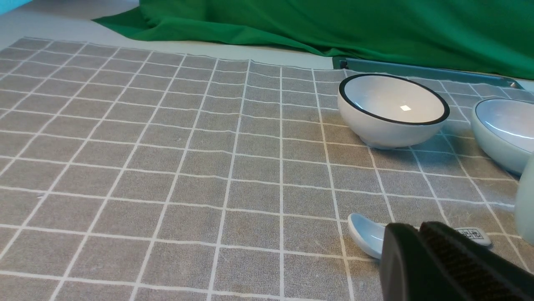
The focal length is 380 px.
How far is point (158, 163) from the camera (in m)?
0.350
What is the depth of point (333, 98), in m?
0.495
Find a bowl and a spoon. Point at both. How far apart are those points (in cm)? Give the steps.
Bowl: at (394, 111), depth ≈ 42.9 cm
Spoon: at (366, 230), depth ≈ 28.0 cm
Gap across the image ≈ 12.7 cm
Depth gap = 42.9 − 28.0 = 14.9 cm
Distance = √(gap across the image² + depth gap²) = √(12.7² + 14.9²) = 19.6 cm
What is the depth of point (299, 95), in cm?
49.0
